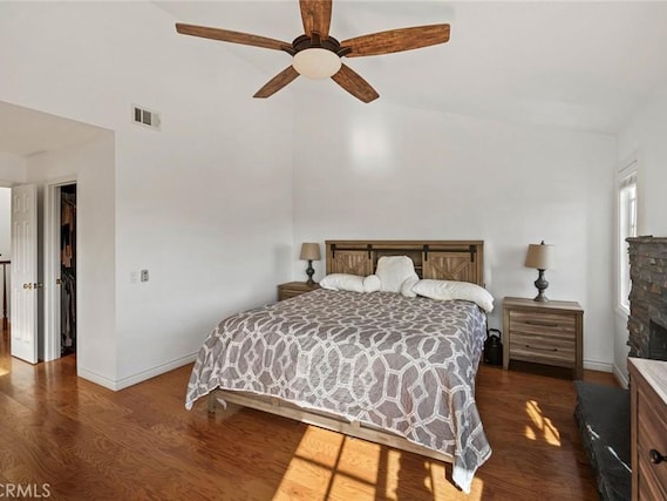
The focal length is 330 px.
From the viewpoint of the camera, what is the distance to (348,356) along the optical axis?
218 centimetres

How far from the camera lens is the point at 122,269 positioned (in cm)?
312

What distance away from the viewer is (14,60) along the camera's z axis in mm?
2432

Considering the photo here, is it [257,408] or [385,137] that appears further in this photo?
[385,137]

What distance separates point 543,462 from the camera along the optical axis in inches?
80.1

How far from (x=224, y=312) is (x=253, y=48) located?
3.23 m

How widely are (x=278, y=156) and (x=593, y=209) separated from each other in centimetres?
408

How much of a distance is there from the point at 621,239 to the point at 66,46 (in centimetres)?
534

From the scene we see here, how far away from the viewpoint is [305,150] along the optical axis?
520 centimetres

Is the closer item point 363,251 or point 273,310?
point 273,310

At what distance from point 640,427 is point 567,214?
3094 millimetres

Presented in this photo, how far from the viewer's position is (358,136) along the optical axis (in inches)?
185

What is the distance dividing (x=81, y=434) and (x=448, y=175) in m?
4.38

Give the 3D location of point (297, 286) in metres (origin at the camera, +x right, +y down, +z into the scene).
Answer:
(-0.53, 0.54, 4.83)

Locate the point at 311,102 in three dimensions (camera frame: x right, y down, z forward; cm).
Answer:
(-34, -227, 503)

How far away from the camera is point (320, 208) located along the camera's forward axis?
512cm

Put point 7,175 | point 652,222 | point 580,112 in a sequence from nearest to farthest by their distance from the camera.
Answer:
1. point 652,222
2. point 580,112
3. point 7,175

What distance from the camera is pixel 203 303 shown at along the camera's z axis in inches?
154

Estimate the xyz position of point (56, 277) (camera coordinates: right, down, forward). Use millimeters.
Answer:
(-3307, 322, 3964)

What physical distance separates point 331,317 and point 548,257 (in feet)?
7.90

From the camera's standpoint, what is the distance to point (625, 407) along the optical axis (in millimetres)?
2115

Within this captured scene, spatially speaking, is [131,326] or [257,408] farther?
[131,326]

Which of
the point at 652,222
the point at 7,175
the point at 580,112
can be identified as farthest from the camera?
the point at 7,175
